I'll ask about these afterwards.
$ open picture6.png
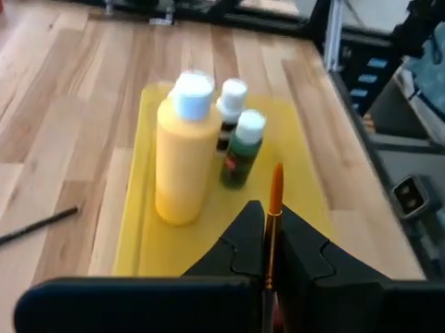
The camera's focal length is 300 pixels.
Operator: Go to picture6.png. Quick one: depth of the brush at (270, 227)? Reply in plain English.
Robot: 0.088 m or so.
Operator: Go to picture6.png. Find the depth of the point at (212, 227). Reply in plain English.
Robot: I'd estimate 0.329 m.
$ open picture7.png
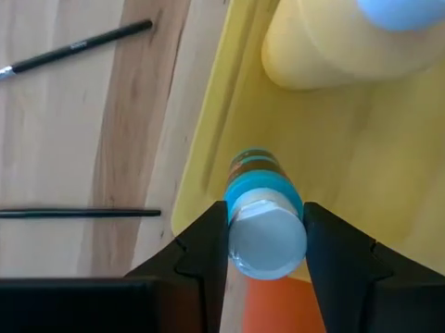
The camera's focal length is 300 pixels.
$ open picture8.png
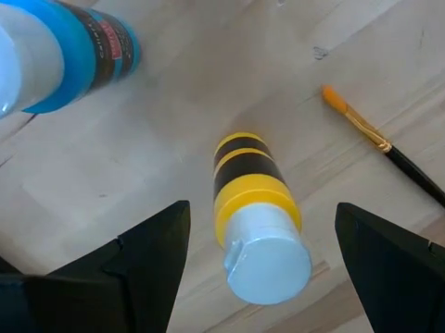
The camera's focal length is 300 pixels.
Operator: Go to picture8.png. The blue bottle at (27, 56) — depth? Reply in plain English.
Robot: Looks like 0.071 m.
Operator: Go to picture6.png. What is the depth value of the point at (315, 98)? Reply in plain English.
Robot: About 0.521 m.
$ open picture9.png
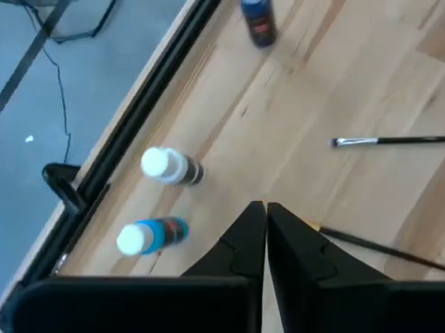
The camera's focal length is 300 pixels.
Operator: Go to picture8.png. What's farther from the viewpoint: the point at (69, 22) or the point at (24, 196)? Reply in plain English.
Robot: The farther one is the point at (24, 196).
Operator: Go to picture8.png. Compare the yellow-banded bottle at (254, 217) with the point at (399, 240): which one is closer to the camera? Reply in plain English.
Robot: I'd say the point at (399, 240).
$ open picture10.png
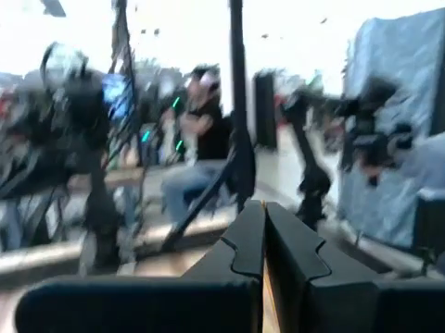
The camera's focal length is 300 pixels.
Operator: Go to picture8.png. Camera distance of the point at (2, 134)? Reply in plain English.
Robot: The camera is 0.175 m from the point at (2, 134).
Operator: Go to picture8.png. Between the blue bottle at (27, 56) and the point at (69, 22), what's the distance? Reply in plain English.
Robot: It comes to 0.026 m.
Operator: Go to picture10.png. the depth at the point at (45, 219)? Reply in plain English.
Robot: 2.371 m or so.
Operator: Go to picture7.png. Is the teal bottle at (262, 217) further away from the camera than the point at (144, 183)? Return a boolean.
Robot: False
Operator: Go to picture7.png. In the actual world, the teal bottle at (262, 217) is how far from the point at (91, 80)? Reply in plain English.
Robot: Around 0.183 m.
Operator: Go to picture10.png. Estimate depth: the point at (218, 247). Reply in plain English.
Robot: That's 0.072 m.
